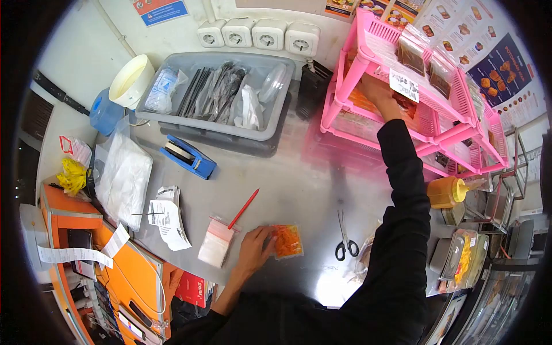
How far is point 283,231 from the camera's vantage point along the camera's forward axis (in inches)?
17.58

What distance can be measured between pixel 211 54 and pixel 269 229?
59.4 cm

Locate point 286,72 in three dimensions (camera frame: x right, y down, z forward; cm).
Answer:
(-0.1, -27.5, 42.5)

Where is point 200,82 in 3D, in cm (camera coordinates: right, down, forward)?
(-29.0, -30.7, 48.6)

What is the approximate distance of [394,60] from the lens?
0.845ft

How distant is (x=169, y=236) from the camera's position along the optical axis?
1.354 feet

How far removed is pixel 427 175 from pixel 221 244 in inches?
30.78

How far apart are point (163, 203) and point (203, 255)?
19.0 cm

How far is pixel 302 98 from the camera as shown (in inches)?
21.70

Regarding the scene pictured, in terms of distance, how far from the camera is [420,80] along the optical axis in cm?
25.5

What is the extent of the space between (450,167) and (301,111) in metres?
0.668

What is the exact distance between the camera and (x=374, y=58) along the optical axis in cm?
18.9

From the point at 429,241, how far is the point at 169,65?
1.189 metres

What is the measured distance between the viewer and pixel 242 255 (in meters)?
0.369

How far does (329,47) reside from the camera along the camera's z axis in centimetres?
37.3

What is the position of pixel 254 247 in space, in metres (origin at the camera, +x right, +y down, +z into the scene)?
(-0.072, 0.164, 0.361)

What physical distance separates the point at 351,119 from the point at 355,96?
0.130 m

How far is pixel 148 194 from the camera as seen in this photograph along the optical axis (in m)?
0.446
